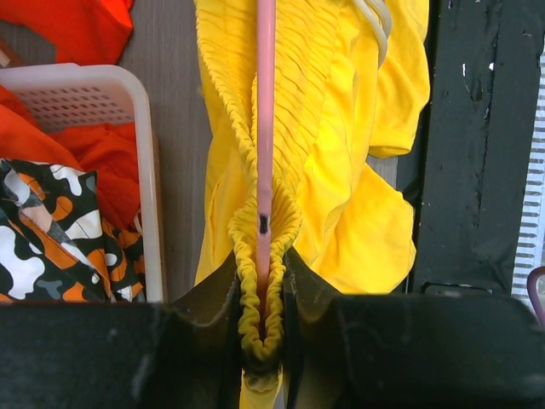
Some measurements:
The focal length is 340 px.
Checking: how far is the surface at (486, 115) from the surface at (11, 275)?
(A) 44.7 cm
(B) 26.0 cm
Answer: A
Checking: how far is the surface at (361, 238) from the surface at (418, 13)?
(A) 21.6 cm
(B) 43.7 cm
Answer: A
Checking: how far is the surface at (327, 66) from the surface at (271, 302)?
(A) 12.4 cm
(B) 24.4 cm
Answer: A
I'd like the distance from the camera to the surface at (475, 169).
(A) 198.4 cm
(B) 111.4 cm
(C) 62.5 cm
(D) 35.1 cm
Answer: D
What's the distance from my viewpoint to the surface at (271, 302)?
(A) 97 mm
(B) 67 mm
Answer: A
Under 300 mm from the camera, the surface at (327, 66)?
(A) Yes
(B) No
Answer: A
